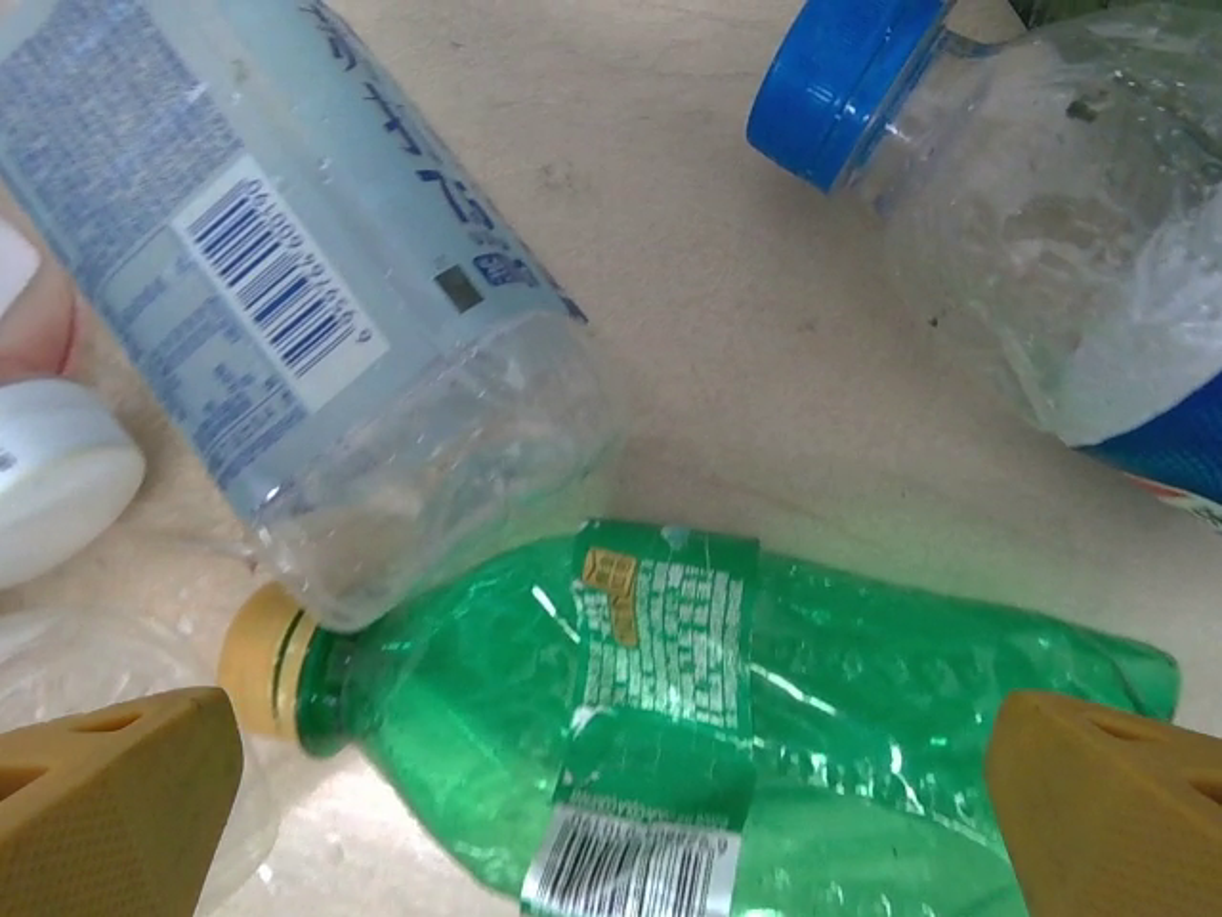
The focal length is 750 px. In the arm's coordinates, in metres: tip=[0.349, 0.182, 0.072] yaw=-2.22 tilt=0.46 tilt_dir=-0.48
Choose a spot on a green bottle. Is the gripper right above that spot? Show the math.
Green bottle: at (652, 721)
Spot straight below the gripper: (628, 657)
Gap right in the image: about 0.004 m
Gap up in the image: about -0.009 m
Image right, in the arm's axes = (cos(yaw), sin(yaw)) = (cos(-2.22), sin(-2.22)) = (-0.605, -0.797)
Image up, in the arm's axes = (-sin(yaw), cos(yaw)) = (0.797, -0.605)
Move = gap right * image right + gap up * image up = 0.004 * (-0.605, -0.797) + (-0.009) * (0.797, -0.605) = (-0.010, 0.002) m
Goal = tip + move = (0.349, 0.182) + (-0.010, 0.002) = (0.339, 0.184) m
Distance to move = sqrt((-0.010)^2 + 0.002^2) = 0.010 m
Lined up (within 0.02 m)? 0.010 < 0.02, so yes
